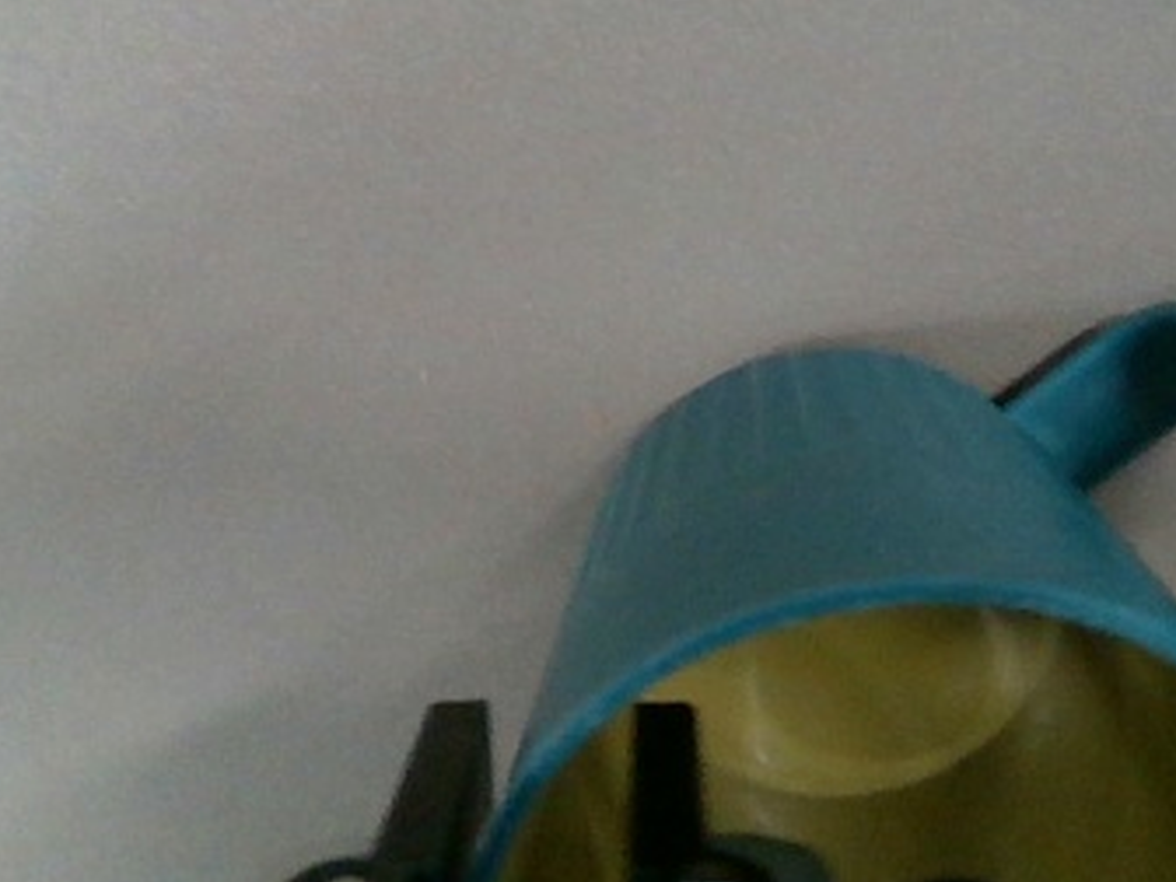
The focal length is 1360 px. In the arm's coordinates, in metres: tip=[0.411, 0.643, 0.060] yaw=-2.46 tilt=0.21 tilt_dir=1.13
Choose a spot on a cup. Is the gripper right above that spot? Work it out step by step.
Cup: pixel (925, 764)
Where the gripper would land: (563, 771)
Gap right in the image ~ 0.044 m
Gap up in the image ~ -0.015 m
Image right, in the arm's axes = (cos(yaw), sin(yaw)) = (cos(-2.46), sin(-2.46)) = (-0.777, -0.630)
Image up, in the arm's axes = (-sin(yaw), cos(yaw)) = (0.630, -0.777)
Move = gap right * image right + gap up * image up = 0.044 * (-0.777, -0.630) + (-0.015) * (0.630, -0.777) = (-0.044, -0.016) m
New position = tip + move = (0.411, 0.643) + (-0.044, -0.016) = (0.367, 0.627) m
Length of the move = sqrt((-0.044)**2 + (-0.016)**2) = 0.047 m
Lined up (within 0.02 m)? 0.047 >= 0.02, so no
